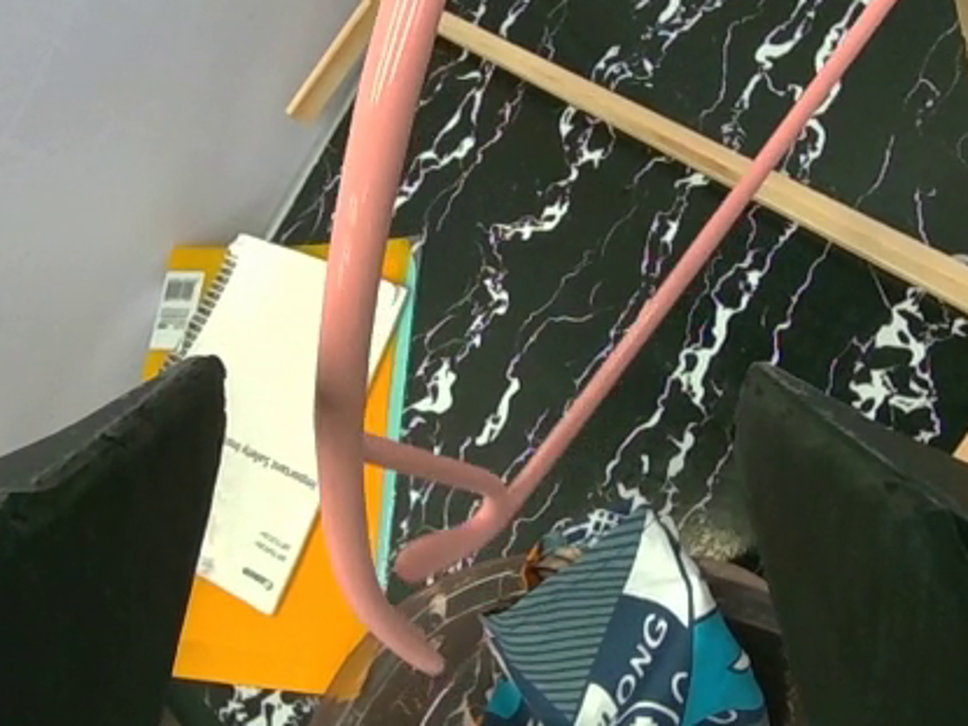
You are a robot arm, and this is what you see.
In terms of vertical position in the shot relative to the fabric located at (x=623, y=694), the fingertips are further up.
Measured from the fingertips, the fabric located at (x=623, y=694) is 13 inches away.
